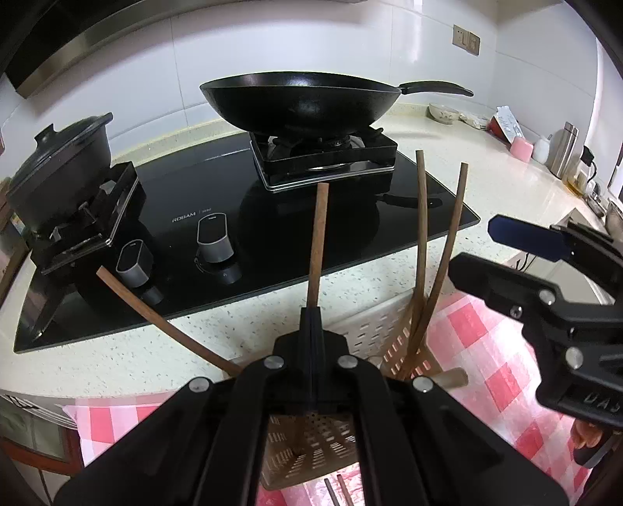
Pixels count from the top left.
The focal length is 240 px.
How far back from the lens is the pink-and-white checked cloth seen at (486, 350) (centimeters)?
I'd say 25.5 cm.

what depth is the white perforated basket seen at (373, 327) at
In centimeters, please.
That's 17.2 cm.

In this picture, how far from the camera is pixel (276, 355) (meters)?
About 0.089 m from the camera.

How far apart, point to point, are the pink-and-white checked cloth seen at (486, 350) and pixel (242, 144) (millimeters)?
About 577 mm.

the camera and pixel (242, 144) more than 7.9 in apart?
Yes.

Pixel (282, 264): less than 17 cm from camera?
No.

